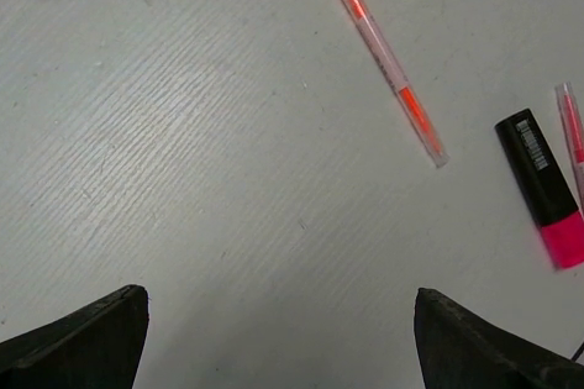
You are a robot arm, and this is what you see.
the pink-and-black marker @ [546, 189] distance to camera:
30.4 cm
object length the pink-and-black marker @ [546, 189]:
10.5 cm
